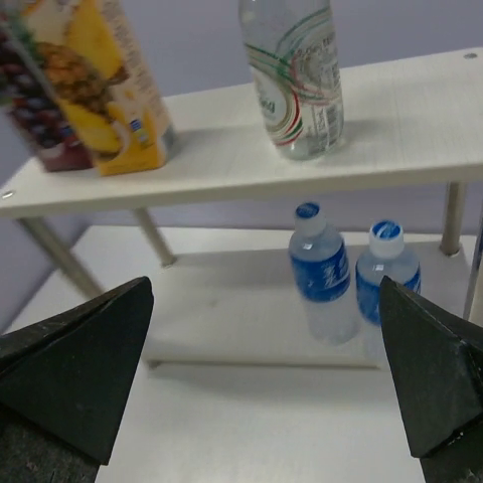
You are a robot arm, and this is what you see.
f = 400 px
Q1. From the fingertips, how far forward (along the gripper axis) is the bottle seen at (288, 34)?
A1. Approximately 0.188 m.

Q2. Tell me which way, left or right, the TCP should go for the bottle seen at (288, 34).
A2. I'm going with right.

